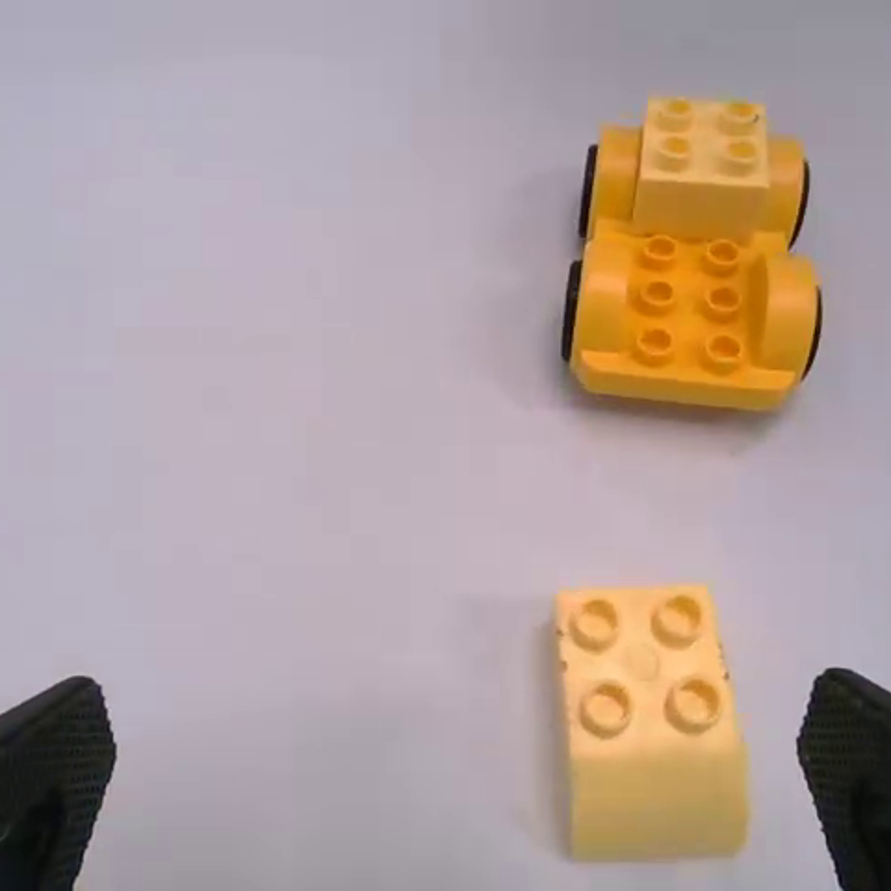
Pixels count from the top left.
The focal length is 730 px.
Ranking the objects by how close they appear to the image's bottom edge, closest first, does the pale yellow block @ x=700, y=203 rank above the loose yellow block @ x=658, y=808?
(1) no (2) yes
-> 1
If a printer prints this photo starting from its bottom edge, which of the loose yellow block @ x=658, y=808 or the pale yellow block @ x=700, y=203 gets printed first?
(1) the pale yellow block (2) the loose yellow block
-> 2
